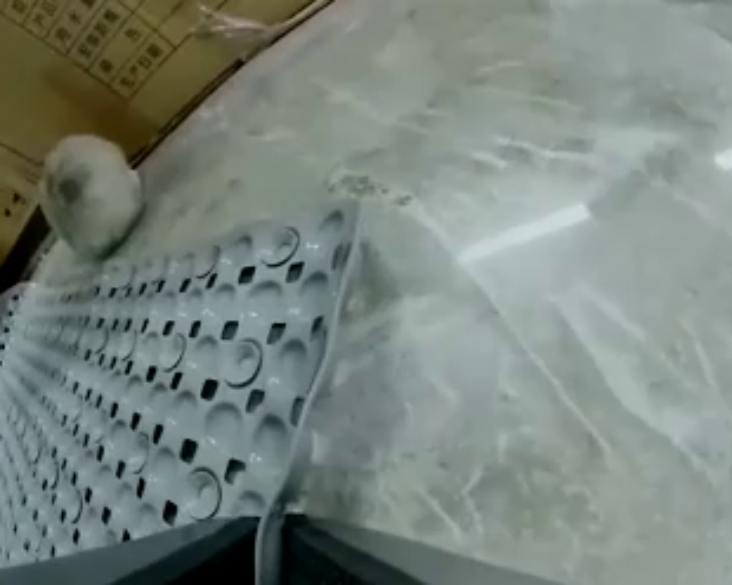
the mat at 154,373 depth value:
16.1cm
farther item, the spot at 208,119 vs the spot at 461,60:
the spot at 208,119
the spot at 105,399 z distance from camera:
17.1cm
